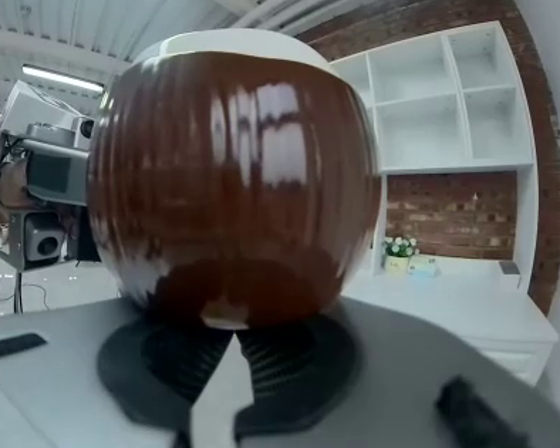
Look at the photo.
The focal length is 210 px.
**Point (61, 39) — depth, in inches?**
Its depth is about 46.8 in.

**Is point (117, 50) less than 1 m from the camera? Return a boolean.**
false

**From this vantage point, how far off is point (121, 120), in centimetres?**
It's roughly 4.6 cm from the lens.

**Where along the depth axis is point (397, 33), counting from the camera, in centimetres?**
It's 105.8 cm away.

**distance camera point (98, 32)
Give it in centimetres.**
I'd say 131.5 cm.

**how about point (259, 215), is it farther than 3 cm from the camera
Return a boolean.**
true

